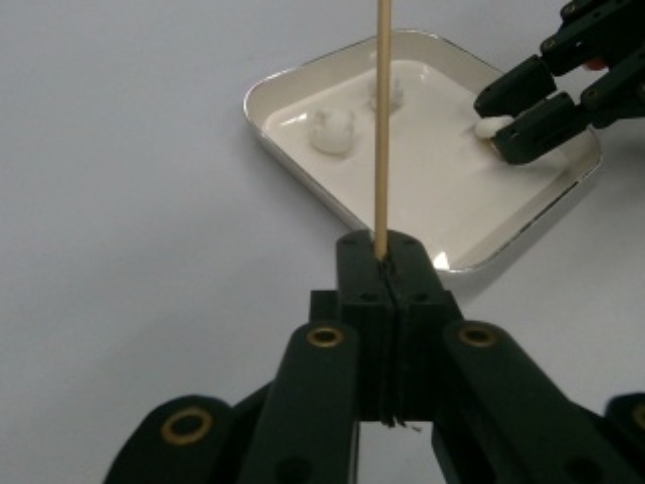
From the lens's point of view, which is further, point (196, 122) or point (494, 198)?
point (196, 122)

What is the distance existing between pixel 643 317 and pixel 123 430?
211 millimetres

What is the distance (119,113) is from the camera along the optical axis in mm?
240

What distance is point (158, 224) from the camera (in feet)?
0.645

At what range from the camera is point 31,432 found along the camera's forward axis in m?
0.142

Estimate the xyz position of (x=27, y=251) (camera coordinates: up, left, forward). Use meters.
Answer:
(-0.004, 0.123, 0.184)

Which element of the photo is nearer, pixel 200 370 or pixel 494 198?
pixel 200 370

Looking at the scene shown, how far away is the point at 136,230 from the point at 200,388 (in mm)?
79

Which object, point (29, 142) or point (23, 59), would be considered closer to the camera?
point (29, 142)

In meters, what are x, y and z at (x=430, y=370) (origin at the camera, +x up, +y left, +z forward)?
(-0.022, -0.018, 0.074)

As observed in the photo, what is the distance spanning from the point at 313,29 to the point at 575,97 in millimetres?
184

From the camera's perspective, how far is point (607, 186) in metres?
0.234

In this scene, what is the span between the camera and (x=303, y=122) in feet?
0.798

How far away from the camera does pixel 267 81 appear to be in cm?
23.5

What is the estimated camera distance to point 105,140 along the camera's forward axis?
227 mm

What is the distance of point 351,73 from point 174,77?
0.351 ft

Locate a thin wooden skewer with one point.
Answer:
[383,122]

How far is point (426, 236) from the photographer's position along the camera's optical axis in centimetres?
20.1
